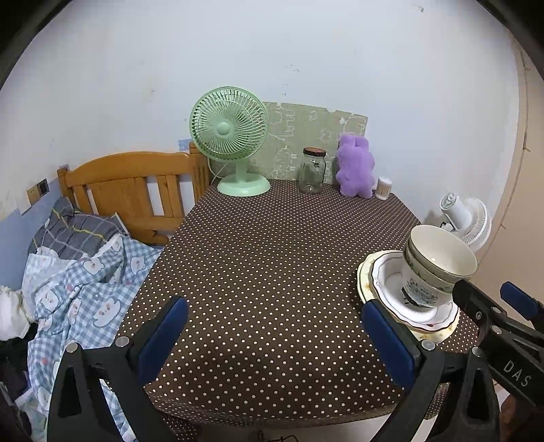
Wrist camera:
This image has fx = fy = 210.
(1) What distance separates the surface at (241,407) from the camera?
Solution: 7.0 inches
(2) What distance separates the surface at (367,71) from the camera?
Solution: 19.8 inches
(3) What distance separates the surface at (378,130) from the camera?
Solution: 24.8 inches
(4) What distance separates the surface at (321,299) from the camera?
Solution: 12.6 inches
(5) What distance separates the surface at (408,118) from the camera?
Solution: 23.0 inches
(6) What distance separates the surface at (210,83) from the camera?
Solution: 21.7 inches
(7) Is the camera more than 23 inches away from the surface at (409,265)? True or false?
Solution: false
